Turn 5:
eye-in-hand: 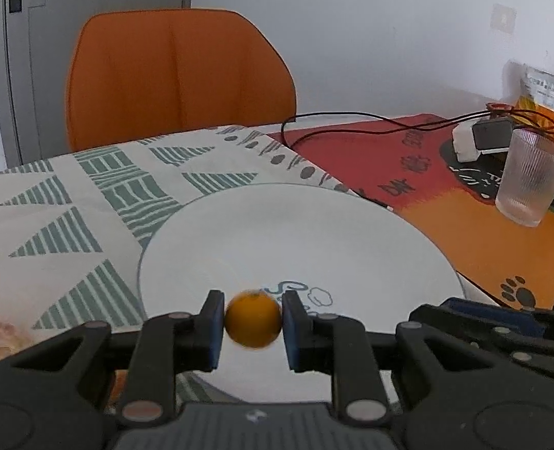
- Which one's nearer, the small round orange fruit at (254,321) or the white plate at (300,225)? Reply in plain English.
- It's the small round orange fruit.
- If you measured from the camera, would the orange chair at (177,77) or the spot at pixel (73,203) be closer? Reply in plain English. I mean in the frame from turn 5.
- Should be the spot at pixel (73,203).
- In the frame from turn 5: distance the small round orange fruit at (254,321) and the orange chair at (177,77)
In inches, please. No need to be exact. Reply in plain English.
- Just about 27 inches.
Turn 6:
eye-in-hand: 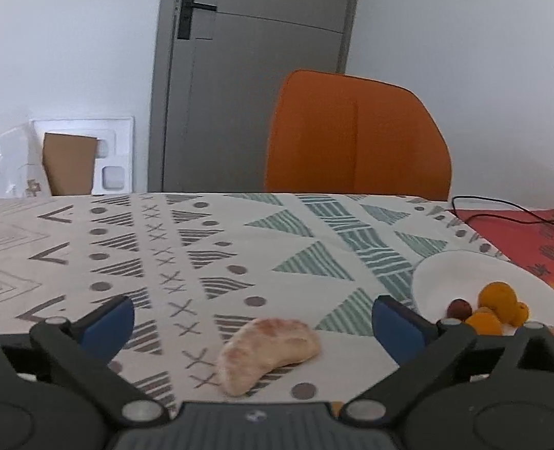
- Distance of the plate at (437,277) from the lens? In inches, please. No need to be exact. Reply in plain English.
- I'd estimate 14 inches.
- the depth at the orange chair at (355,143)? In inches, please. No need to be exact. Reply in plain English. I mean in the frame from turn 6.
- That's 33 inches.
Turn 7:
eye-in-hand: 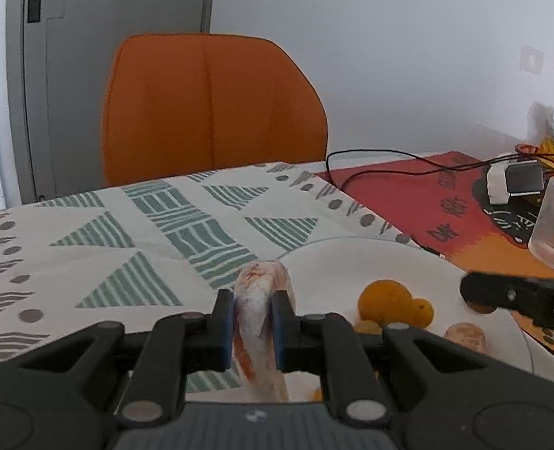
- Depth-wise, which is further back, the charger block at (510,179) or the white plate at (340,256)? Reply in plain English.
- The charger block, it's more distant.
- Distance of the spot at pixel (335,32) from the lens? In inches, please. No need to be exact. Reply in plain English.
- About 40 inches.
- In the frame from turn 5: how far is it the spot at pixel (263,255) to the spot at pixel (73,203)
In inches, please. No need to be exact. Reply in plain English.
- 7 inches
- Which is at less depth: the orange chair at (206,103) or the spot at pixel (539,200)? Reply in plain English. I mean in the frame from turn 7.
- Looks like the spot at pixel (539,200).
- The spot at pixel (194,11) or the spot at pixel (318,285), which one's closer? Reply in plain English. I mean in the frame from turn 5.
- Closer: the spot at pixel (318,285)
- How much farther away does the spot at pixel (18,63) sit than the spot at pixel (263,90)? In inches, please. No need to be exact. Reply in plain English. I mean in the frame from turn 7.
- 14 inches farther.
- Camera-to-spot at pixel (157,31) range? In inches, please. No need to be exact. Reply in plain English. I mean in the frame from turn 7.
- It's 55 inches away.
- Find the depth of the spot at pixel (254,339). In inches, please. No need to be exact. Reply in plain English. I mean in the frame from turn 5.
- That's 5 inches.
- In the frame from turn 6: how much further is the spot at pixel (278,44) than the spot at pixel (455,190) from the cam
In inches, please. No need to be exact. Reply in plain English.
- Close to 16 inches.
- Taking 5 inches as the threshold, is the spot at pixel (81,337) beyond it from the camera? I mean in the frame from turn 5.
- no
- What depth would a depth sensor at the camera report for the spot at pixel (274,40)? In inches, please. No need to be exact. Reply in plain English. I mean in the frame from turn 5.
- Roughly 45 inches from the viewpoint.
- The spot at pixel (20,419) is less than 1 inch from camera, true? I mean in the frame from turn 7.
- no
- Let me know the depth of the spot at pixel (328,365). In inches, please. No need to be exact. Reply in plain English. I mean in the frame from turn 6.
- The depth is 11 inches.
